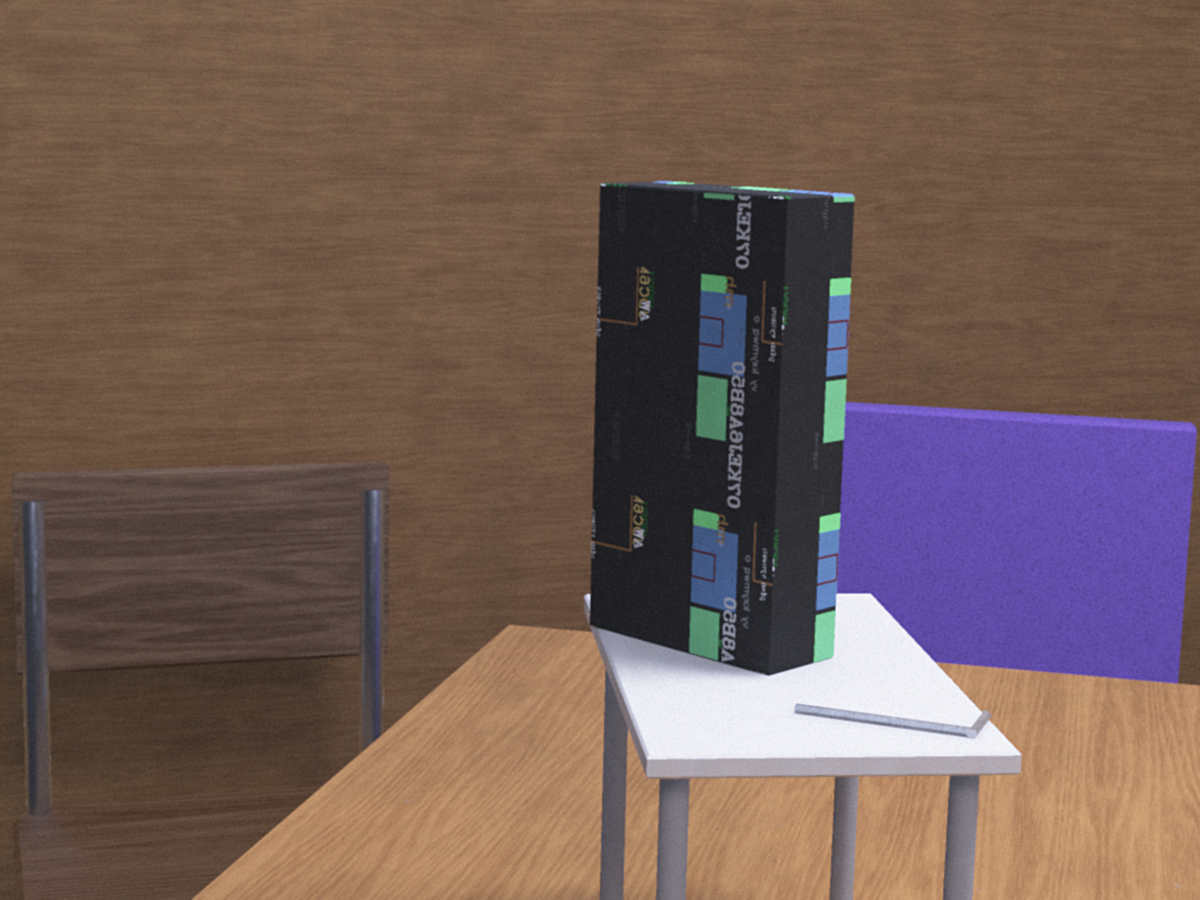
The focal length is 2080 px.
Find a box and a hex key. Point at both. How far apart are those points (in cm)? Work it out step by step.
Box: pixel (720, 419), depth: about 75.1 cm
Hex key: pixel (895, 720), depth: about 69.1 cm
Offset in the image plane: about 11.5 cm
Depth offset = 75.1 - 69.1 = 6.0 cm
Total distance = sqrt(offset in the image plane^2 + depth offset^2) = sqrt(11.5^2 + 6.0^2) = 13.0 cm
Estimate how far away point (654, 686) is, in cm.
73.3
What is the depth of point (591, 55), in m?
2.651
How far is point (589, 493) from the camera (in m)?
2.753
